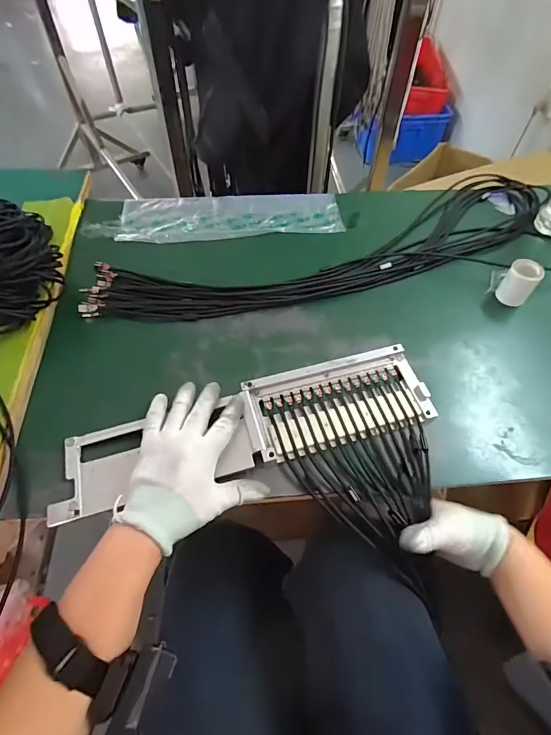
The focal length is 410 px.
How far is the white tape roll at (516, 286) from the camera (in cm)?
55.5
